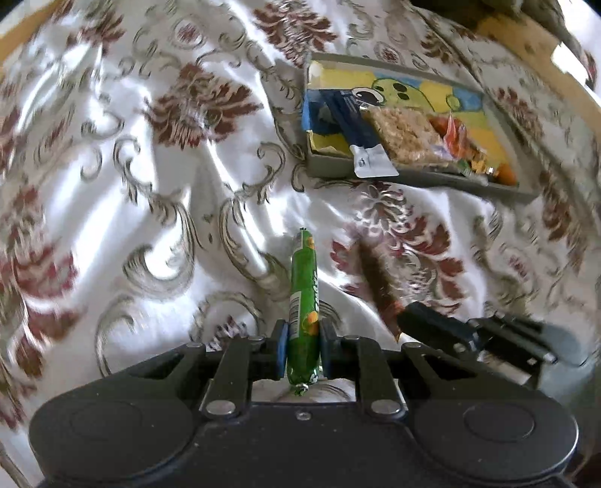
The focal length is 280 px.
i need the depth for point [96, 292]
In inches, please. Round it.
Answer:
6
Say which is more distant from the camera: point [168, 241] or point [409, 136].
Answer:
point [409, 136]
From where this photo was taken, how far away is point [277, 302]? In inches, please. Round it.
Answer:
8
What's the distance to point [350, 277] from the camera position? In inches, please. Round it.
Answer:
9
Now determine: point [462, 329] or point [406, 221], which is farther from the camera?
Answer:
point [406, 221]
